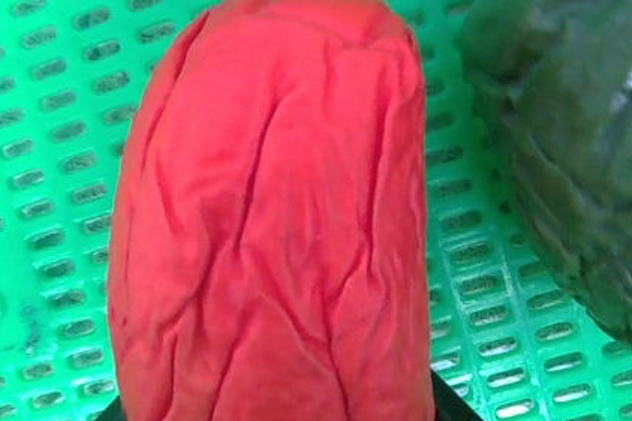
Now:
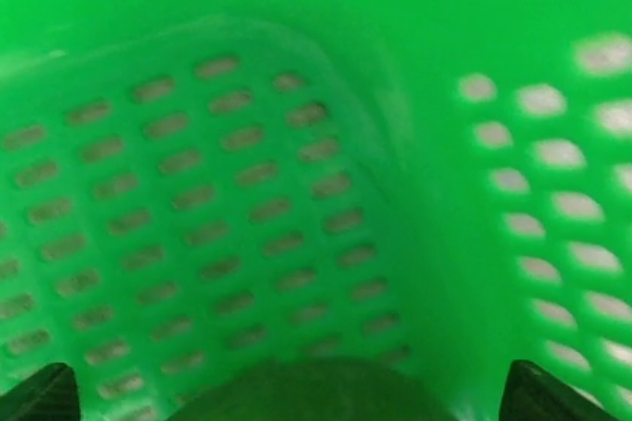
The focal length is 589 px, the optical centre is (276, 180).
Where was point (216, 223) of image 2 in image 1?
out of view
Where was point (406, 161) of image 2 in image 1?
out of view
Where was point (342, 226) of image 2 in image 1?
out of view
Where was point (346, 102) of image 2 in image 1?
out of view
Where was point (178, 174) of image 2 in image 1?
out of view
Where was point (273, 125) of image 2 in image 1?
out of view
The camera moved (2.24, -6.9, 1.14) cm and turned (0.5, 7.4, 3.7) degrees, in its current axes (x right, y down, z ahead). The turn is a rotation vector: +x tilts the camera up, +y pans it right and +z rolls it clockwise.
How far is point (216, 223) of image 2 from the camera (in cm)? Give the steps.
Same point in image 1: out of view, so can't triangulate
Depth by eye ≈ 10.2 cm
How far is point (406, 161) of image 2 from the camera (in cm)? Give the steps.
Same point in image 1: out of view, so can't triangulate
Depth by eye ≈ 10.3 cm
